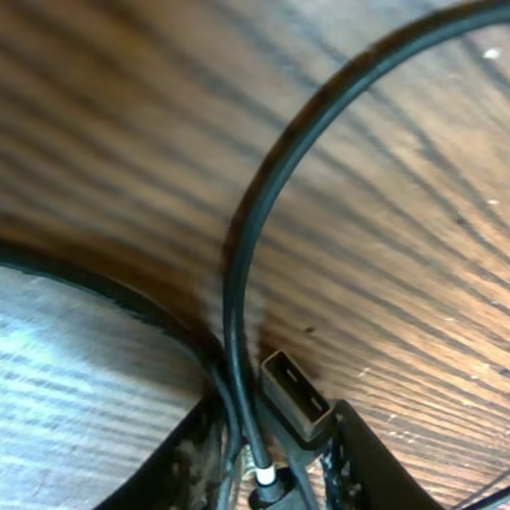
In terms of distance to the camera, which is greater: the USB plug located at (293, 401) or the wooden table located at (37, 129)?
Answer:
The USB plug.
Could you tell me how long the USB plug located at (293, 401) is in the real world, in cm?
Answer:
1.5 cm.
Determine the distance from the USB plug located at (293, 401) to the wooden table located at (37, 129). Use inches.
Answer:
2.3 in.
